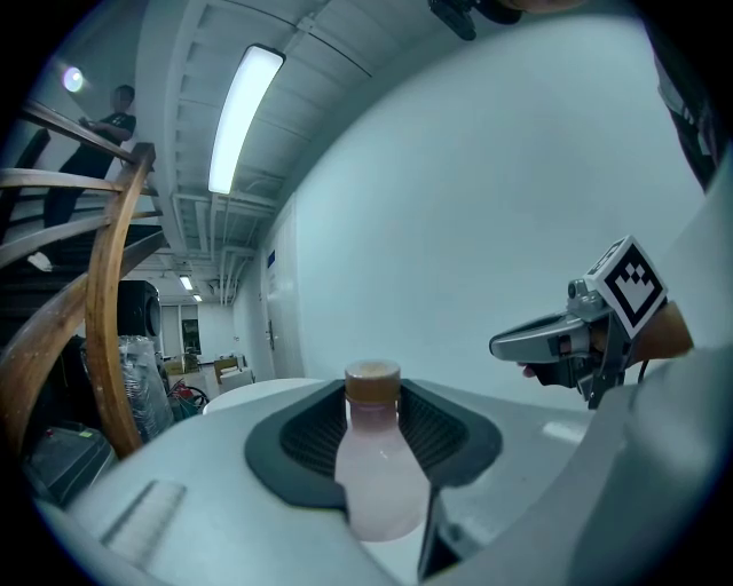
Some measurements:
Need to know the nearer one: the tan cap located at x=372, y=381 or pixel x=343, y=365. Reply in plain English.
The tan cap located at x=372, y=381 and pixel x=343, y=365 differ in depth, and the closer of them is the tan cap located at x=372, y=381.
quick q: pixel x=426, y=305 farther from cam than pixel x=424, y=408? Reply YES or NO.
YES
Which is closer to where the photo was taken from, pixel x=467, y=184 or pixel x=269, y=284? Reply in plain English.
Between pixel x=467, y=184 and pixel x=269, y=284, the lens is nearest to pixel x=467, y=184.
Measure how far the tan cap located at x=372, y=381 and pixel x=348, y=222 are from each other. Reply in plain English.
The estimated distance from pixel x=348, y=222 to the tan cap located at x=372, y=381 is 776 millimeters.
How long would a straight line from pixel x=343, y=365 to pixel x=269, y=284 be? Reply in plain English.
The estimated distance from pixel x=269, y=284 to pixel x=343, y=365 is 1298 millimeters.
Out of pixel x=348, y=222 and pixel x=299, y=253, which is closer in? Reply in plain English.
Between pixel x=348, y=222 and pixel x=299, y=253, the one more in the foreground is pixel x=348, y=222.
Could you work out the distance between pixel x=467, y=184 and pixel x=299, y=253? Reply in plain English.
The segment joining pixel x=467, y=184 and pixel x=299, y=253 has a length of 1029 millimeters.
